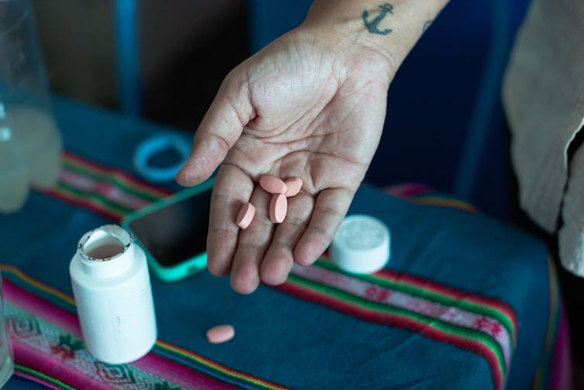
Camera distance of the smartphone (centimeters)?

64.4

how far away is the container lid from the camera in this shot
Answer in centimeters.

63.3

Please report the distance between the lens and the white pill bottle at pixel (114, 295). Answer in centimeters.

52.5

quick q: the teal phone case under 30 centimetres from the cam? (yes/no)

No

Guess how far pixel (362, 141) is from the lens. Answer in centimeters.

62.3

Estimate the camera's range to pixel (362, 10). Answer in centimeters.

65.3

Report the depth value at pixel (352, 90). Answer in centimeters.

63.1

